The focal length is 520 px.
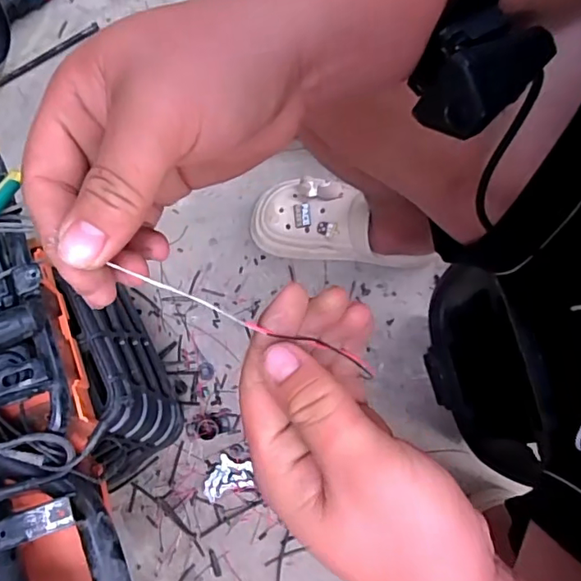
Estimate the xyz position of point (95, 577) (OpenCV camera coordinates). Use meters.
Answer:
(-0.164, 0.241, 0.402)

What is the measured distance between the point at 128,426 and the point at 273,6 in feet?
1.482

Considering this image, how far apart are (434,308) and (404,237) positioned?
12.2cm

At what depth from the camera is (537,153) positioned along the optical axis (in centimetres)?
37.9

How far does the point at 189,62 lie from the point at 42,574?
49.0 cm

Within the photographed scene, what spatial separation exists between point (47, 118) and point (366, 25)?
0.132m

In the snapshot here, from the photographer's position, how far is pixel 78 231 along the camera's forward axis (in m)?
0.175

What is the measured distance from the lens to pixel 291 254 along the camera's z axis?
30.61 inches

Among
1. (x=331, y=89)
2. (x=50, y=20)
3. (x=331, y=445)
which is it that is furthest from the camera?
(x=50, y=20)

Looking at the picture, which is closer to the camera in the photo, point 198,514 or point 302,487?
point 302,487

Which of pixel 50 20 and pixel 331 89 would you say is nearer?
pixel 331 89

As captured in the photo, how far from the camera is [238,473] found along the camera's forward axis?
0.691 m

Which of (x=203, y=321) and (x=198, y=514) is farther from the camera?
(x=203, y=321)

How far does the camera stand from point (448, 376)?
0.742 metres

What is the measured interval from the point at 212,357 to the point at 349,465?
1.871 feet

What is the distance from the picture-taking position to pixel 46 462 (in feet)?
1.376

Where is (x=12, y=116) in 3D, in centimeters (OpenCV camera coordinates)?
(-45.1, -27.8, 80.1)

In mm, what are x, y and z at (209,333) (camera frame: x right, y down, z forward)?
(-122, 65, 748)

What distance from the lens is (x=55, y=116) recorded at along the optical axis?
18.2 cm

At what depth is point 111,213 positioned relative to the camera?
0.175 m

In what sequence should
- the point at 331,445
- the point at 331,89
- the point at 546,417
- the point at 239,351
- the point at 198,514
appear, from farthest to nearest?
the point at 239,351, the point at 198,514, the point at 546,417, the point at 331,89, the point at 331,445

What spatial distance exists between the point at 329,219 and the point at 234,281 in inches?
6.36

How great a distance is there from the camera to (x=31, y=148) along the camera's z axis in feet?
0.592
